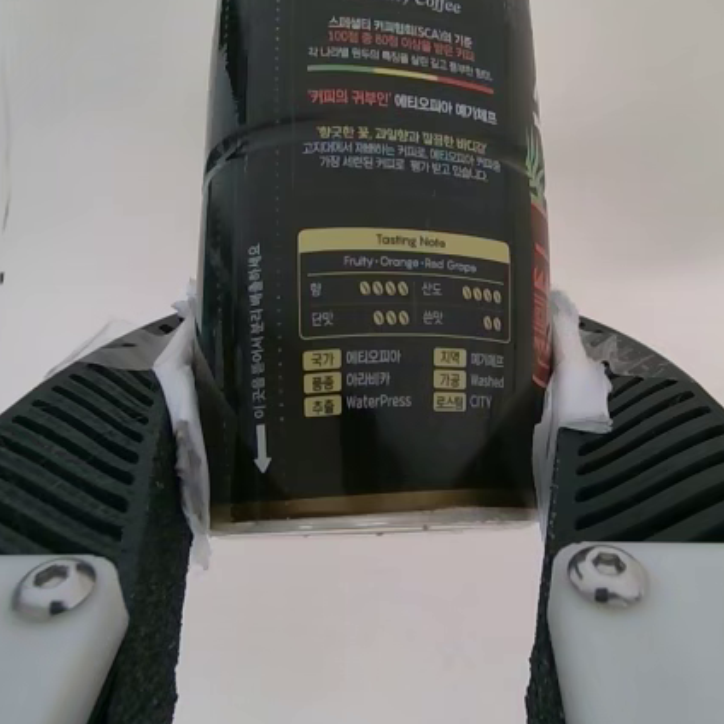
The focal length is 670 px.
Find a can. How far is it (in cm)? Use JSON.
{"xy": [374, 357], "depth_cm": 9.3}
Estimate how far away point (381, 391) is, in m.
0.09
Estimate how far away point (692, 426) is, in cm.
8.7
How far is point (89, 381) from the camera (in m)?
0.09
